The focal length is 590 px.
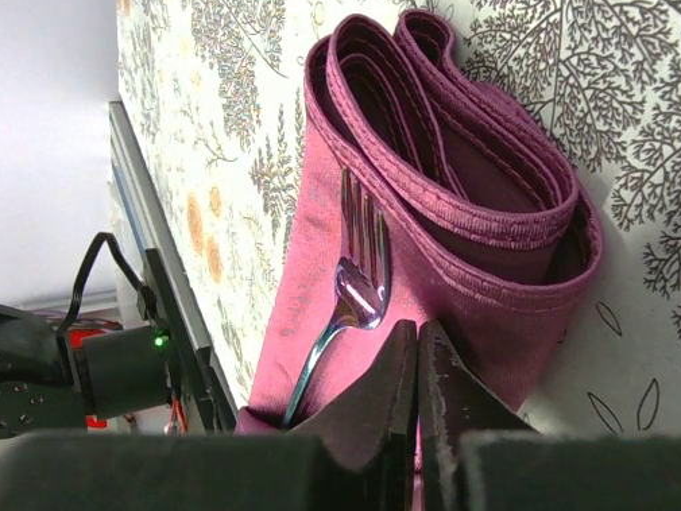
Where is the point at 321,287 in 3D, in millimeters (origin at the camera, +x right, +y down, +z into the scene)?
(-5, 10, 182)

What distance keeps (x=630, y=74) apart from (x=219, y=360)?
0.325 meters

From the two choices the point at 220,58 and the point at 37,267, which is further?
the point at 37,267

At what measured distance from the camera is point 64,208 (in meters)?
0.706

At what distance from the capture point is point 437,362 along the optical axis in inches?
4.28

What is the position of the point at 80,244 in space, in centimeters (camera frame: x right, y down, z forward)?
(-31.0, -1.3, 75.0)

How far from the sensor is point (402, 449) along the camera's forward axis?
6.8 cm

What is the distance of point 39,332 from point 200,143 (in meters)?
0.188

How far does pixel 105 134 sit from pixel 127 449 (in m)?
0.683

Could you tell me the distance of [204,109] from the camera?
0.331 metres

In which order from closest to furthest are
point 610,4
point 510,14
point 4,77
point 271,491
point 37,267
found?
1. point 271,491
2. point 610,4
3. point 510,14
4. point 4,77
5. point 37,267

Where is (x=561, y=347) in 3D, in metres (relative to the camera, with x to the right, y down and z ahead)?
(0.046, 0.019, 0.117)

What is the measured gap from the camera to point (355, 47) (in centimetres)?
13.2

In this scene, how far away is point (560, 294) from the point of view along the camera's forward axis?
102mm

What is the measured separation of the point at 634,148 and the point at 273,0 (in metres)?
0.171

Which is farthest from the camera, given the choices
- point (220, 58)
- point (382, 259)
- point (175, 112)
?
point (175, 112)

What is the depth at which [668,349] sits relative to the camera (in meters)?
0.094

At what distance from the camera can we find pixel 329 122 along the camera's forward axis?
0.122 m

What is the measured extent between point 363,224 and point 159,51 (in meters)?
0.311

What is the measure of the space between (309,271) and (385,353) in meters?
0.073

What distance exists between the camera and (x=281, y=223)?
0.249 m

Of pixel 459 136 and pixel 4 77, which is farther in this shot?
pixel 4 77

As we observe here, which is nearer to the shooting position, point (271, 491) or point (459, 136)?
point (271, 491)
